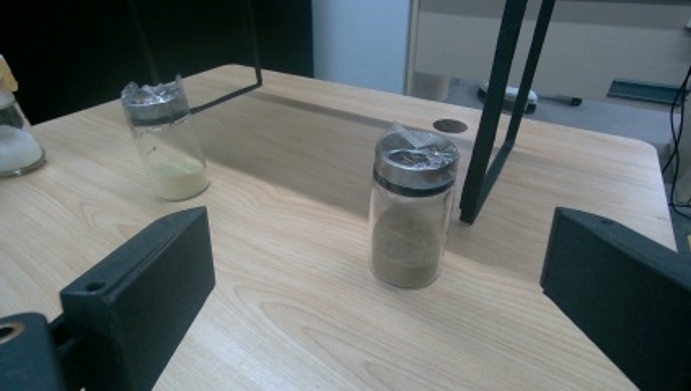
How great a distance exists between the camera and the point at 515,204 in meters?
0.396

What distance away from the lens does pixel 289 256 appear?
0.333 metres

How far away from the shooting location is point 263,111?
0.649 m

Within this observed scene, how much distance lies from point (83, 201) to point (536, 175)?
0.550 meters

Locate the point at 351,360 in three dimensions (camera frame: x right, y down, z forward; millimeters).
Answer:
(4, 114, 245)

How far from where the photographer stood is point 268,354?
25.1 cm

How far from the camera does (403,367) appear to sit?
240 mm

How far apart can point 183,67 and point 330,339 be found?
1320mm

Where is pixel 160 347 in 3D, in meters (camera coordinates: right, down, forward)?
(-0.037, 0.030, 0.070)

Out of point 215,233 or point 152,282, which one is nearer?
point 152,282

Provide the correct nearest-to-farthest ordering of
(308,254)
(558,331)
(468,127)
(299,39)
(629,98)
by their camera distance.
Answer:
1. (558,331)
2. (308,254)
3. (468,127)
4. (629,98)
5. (299,39)

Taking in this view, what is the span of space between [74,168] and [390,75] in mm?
1565

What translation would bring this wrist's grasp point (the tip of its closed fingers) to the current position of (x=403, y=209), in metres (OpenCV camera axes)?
(0.033, 0.003, 0.141)

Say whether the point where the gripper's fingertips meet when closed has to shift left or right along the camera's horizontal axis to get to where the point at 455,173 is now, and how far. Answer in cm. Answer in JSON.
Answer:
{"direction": "right", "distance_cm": 6.9}

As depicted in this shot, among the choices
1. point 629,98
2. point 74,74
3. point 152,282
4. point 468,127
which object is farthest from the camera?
point 629,98

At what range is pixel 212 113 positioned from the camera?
0.645 metres

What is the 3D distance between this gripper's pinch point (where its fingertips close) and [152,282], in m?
0.065

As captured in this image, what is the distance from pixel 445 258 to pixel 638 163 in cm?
34.4

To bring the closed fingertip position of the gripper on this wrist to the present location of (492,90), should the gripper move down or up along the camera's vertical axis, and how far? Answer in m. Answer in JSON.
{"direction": "up", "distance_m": 0.088}

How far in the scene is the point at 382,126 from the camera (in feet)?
1.903

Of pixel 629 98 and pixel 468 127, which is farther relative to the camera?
pixel 629 98

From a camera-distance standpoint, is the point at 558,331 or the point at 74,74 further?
the point at 74,74

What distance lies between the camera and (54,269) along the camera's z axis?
0.322 meters

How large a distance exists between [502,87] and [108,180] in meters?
0.468

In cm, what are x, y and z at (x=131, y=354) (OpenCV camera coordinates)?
(-3.7, 2.7, 6.1)

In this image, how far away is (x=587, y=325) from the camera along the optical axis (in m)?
0.084

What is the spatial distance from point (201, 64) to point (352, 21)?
31.72 inches
